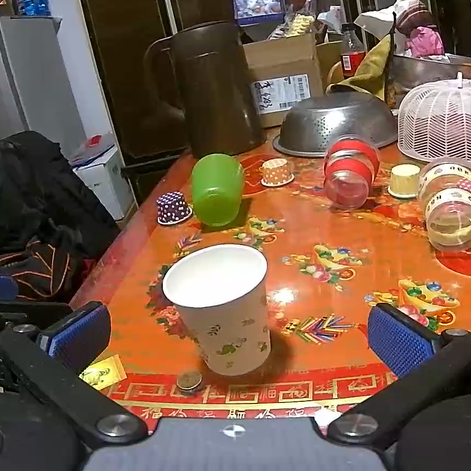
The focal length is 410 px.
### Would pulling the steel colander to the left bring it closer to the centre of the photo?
yes

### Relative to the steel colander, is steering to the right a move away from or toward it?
toward

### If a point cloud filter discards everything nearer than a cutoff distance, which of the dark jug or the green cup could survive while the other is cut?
the dark jug

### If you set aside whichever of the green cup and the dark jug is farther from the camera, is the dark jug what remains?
no

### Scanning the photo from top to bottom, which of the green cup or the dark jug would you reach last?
the green cup

